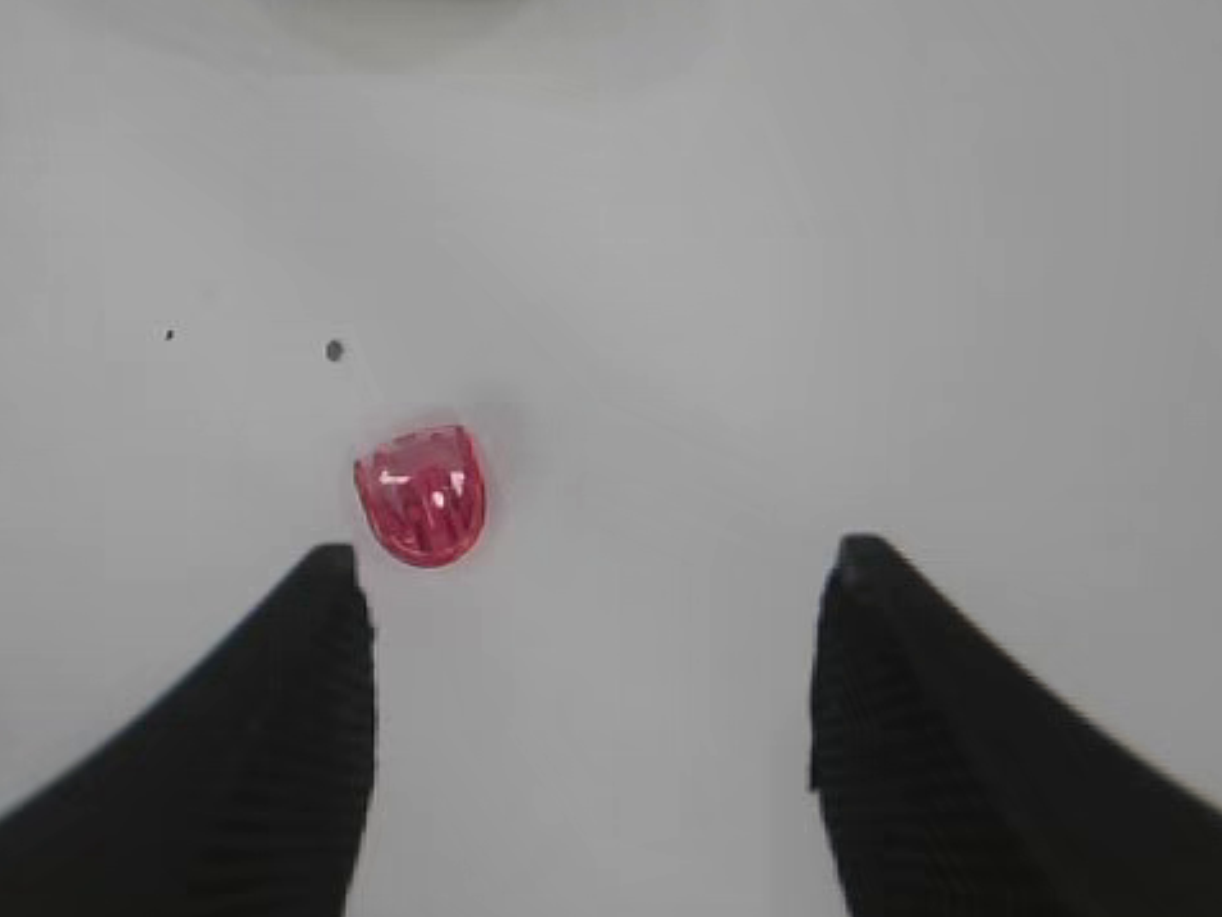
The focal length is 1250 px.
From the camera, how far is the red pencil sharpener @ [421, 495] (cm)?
37.9 cm.
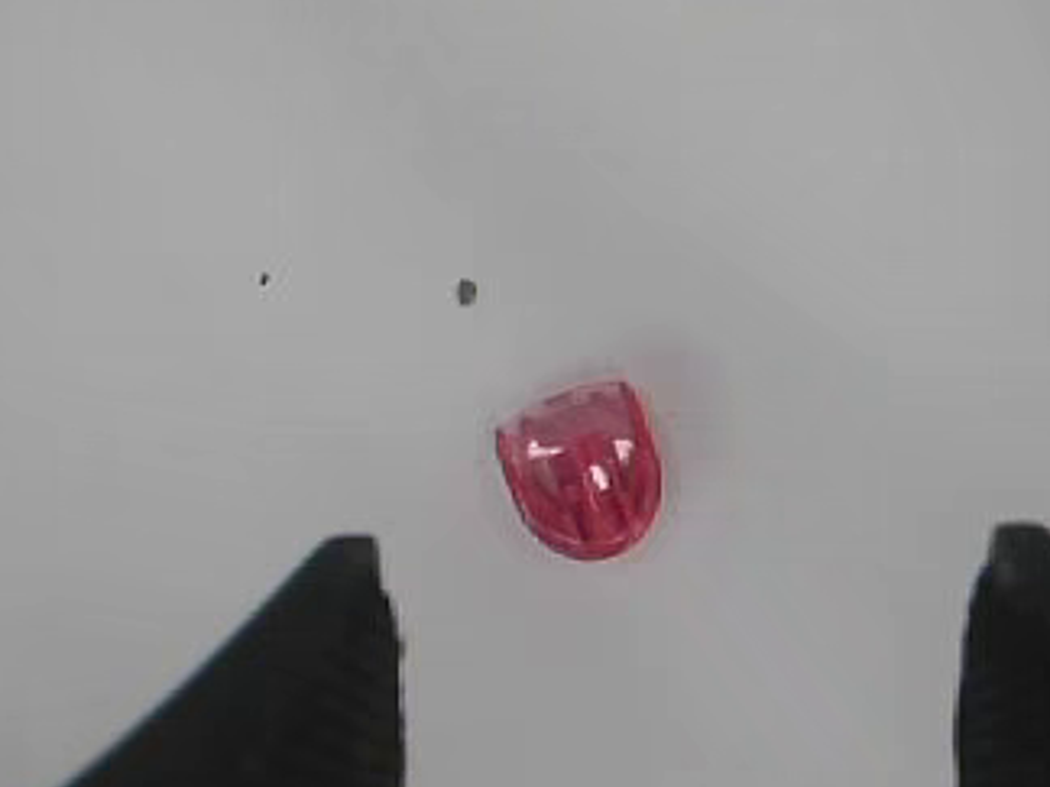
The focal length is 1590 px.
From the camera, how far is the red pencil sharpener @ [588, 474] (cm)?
38.0 cm.
